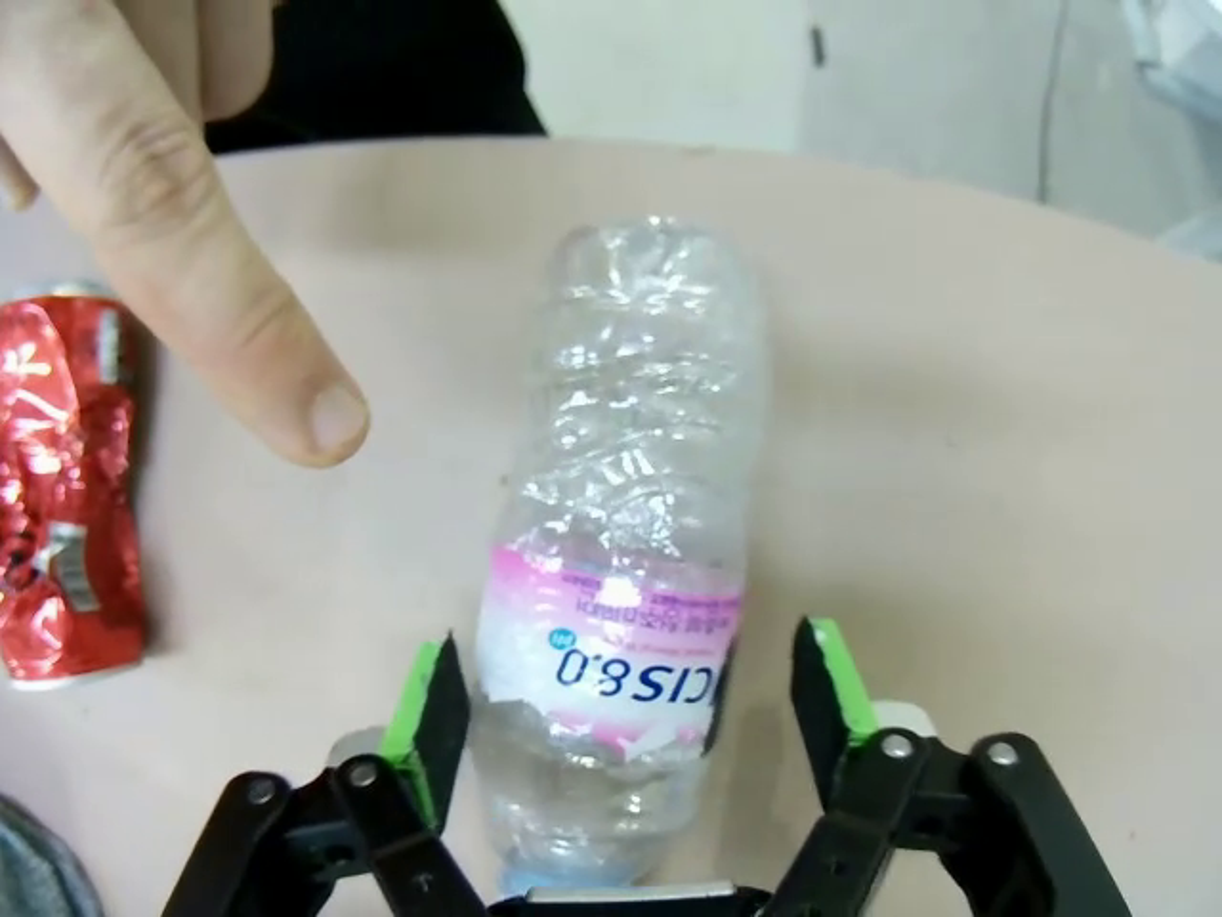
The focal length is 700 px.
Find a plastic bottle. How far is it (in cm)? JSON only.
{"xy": [621, 480], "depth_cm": 13.0}
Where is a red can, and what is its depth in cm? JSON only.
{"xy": [67, 497], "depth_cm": 16.7}
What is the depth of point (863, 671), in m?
0.168
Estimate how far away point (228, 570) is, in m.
0.193
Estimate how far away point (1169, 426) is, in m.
0.155
